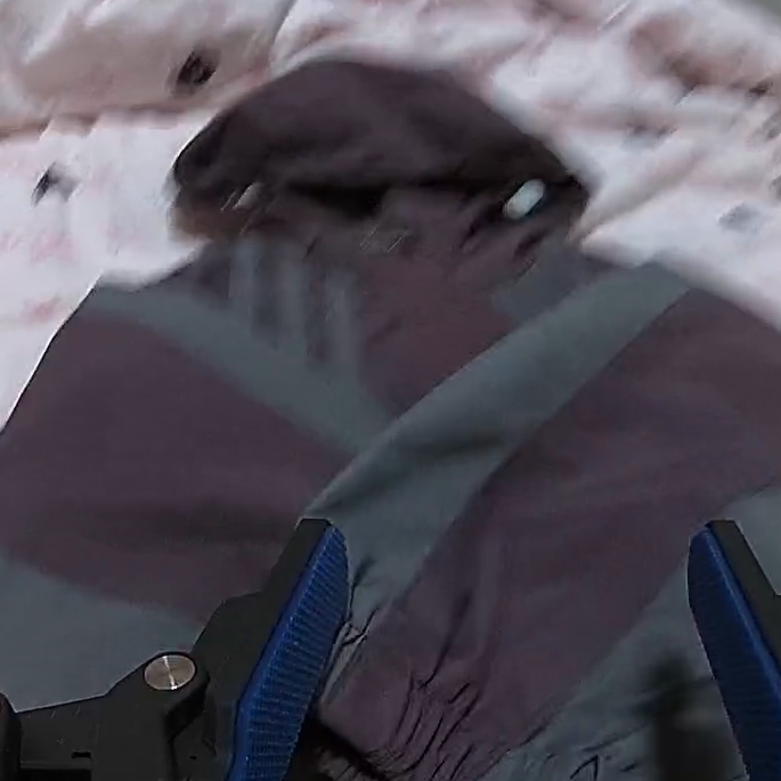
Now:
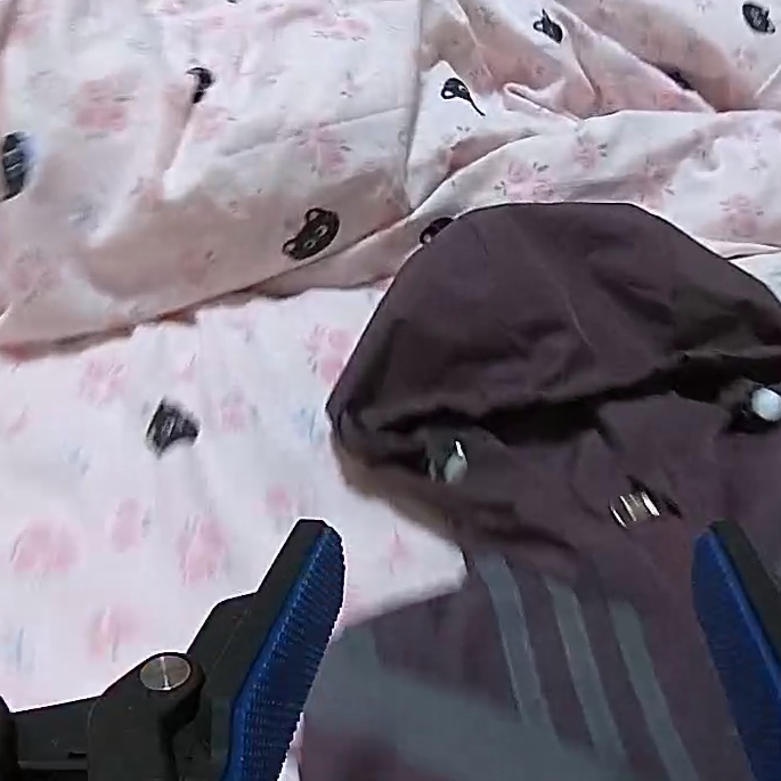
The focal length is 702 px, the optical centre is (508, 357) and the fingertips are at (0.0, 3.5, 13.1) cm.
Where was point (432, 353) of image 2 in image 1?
[257, 138]
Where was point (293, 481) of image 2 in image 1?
[132, 224]
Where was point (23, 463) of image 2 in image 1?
out of view
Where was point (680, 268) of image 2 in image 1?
[471, 112]
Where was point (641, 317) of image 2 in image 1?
[433, 141]
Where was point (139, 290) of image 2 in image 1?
[55, 92]
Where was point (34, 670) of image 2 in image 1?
out of view
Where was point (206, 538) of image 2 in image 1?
[54, 244]
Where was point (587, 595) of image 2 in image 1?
[312, 259]
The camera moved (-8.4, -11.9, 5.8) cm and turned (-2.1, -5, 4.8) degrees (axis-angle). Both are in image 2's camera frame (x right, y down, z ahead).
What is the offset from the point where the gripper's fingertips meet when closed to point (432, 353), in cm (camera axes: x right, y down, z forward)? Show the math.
In image 1: (257, 138)
Lens distortion: too large to triangulate
Estimated depth ≈ 29.9 cm
Right of the camera = (x − centre x) × depth / focal length = (432 − 508) × 29.9 / 702 = -3.2 cm
Down from the camera = (y − centre y) × depth / focal length = (353 − 357) × 29.9 / 702 = -0.2 cm
From the fingertips = (right, down, depth) − fingertips = (-3.2, -0.2, 29.9) − (0.0, 3.5, 13.1) = (-3.2, -3.7, 16.8) cm
Would the fingertips close on that exact spot? no
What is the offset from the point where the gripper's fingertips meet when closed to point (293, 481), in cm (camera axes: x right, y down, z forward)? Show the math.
In image 1: (132, 224)
Lens distortion: too large to triangulate
Estimated depth ≈ 28.2 cm
Right of the camera ≈ -9.0 cm
Down from the camera ≈ 5.2 cm
From the fingertips = (right, down, depth) − fingertips = (-9.0, 5.2, 28.2) − (0.0, 3.5, 13.1) = (-9.0, 1.7, 15.1) cm
Would the fingertips close on that exact spot? no
